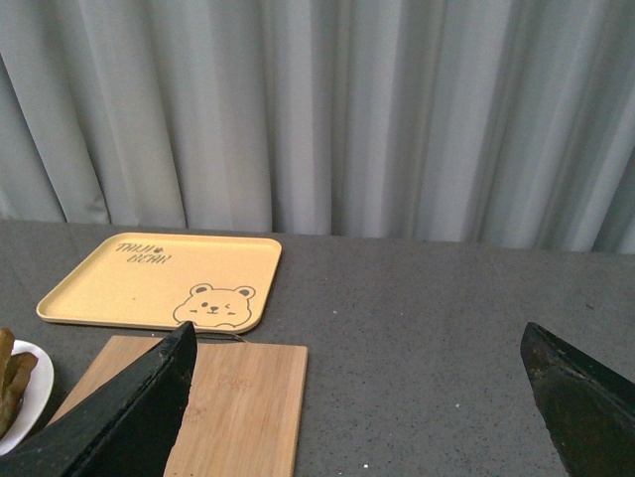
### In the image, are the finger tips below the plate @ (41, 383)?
No

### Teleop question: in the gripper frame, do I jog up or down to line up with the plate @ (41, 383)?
Down

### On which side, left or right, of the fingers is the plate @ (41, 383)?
Left

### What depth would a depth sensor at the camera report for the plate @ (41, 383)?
406 millimeters

